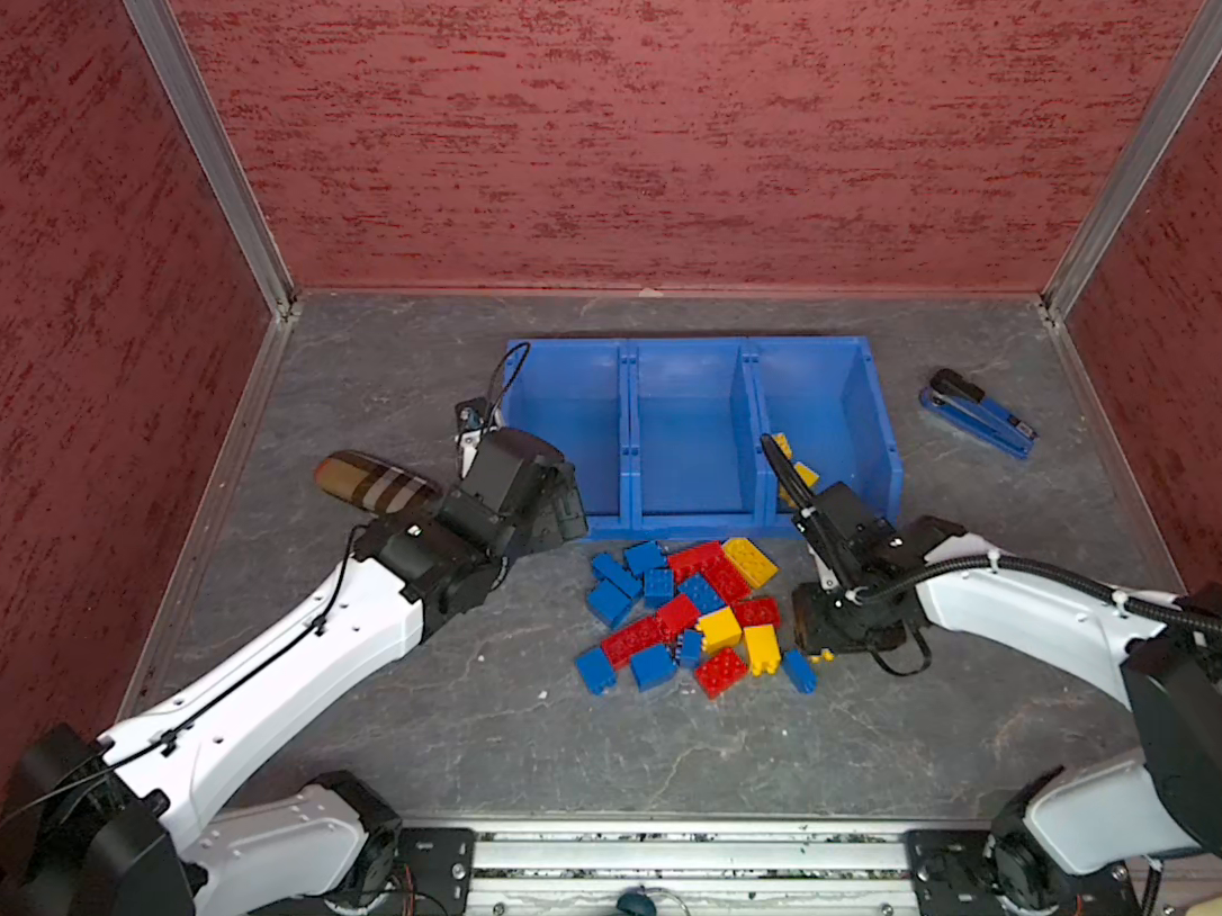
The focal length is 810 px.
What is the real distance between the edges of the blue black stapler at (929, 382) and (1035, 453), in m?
0.159
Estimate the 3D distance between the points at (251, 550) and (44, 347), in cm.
32.6
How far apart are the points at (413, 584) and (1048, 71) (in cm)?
93.1
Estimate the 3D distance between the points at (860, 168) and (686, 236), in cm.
25.5
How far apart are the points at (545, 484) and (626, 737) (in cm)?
36.5
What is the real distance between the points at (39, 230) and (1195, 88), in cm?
126.7
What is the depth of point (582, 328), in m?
1.207
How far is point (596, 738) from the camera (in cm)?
84.0
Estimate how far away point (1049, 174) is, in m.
1.100
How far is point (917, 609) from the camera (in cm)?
64.2
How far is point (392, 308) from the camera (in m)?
1.237
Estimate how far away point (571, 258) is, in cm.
123.0
